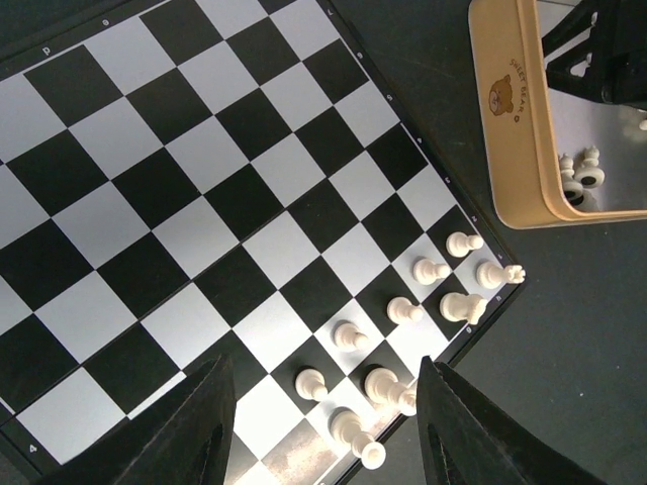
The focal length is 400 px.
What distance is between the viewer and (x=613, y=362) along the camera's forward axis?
31.2cm

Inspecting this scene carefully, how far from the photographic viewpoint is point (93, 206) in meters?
0.19

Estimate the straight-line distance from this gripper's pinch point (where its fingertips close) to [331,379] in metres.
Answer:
0.13

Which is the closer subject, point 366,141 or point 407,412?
point 407,412

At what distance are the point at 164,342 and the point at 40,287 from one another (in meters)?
0.06

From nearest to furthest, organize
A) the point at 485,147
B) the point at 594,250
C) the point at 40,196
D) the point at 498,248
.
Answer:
the point at 40,196, the point at 498,248, the point at 485,147, the point at 594,250

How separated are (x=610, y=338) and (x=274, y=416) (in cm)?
27.5

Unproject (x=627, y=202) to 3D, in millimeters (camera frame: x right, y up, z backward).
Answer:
(254, 36, -330)

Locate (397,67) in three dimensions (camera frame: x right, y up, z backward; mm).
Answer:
(50, 122, -271)

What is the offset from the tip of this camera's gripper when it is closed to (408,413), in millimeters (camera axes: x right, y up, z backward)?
(40, -49, -97)

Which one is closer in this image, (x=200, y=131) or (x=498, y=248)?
(x=200, y=131)

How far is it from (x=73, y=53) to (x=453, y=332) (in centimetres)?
26.1

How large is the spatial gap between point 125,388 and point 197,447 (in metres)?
0.14

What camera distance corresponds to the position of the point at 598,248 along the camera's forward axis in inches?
12.50

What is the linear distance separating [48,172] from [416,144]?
20.4 cm

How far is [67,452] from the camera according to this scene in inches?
7.08

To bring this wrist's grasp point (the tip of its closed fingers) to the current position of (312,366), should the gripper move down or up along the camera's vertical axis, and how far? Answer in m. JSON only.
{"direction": "down", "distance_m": 0.034}

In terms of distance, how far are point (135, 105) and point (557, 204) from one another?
24.7 cm

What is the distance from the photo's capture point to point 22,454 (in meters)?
0.18

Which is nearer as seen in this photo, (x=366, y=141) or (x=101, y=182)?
(x=101, y=182)

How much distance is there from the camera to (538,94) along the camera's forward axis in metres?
0.24

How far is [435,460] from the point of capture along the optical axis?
3.20 inches

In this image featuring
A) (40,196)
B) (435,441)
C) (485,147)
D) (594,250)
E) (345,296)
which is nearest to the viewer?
(435,441)

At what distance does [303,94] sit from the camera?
0.759ft

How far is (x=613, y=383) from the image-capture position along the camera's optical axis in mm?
310

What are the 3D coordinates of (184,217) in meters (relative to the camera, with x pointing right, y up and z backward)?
(-0.073, 0.014, -0.204)

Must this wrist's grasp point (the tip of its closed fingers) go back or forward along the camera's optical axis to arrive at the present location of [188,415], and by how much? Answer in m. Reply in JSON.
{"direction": "back", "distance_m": 0.029}
